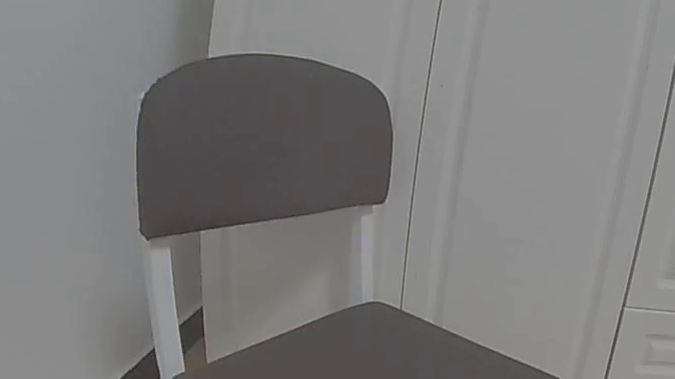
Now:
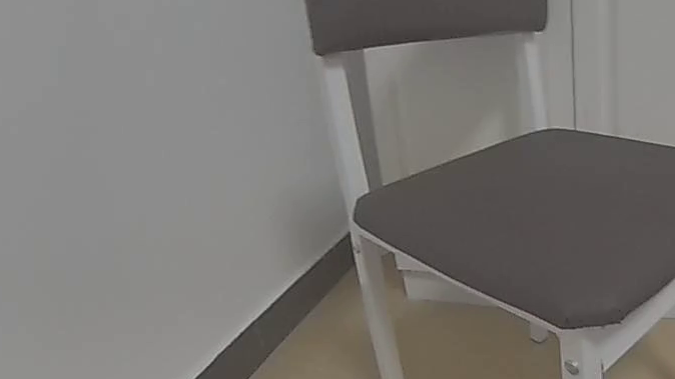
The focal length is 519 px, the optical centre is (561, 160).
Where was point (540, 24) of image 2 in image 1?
[379, 198]
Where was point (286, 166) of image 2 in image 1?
[107, 273]
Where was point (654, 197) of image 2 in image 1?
out of view
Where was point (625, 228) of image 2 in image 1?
out of view
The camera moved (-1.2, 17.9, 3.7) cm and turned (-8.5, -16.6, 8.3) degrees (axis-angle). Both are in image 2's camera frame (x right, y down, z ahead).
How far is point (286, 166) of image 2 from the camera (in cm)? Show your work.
Match in image 1: (107, 273)
Lens distortion: too large to triangulate
Depth by eye ≈ 101.9 cm
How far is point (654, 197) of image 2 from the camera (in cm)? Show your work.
Match in image 1: out of view, so can't triangulate
Depth by eye ≈ 55.2 cm
